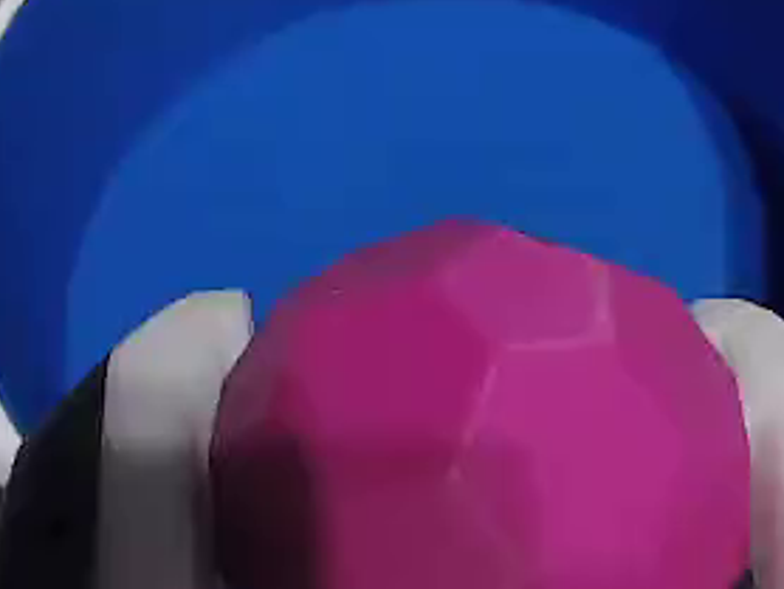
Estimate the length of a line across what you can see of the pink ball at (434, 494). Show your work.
True size ≈ 3.4 cm
Opposite edges: (221, 545), (739, 422)
Size in pixels = √((739 − 221)² + (545 − 422)²) = 532 px
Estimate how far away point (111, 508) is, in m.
0.086
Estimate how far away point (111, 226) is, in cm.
19.9
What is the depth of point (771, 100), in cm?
19.3
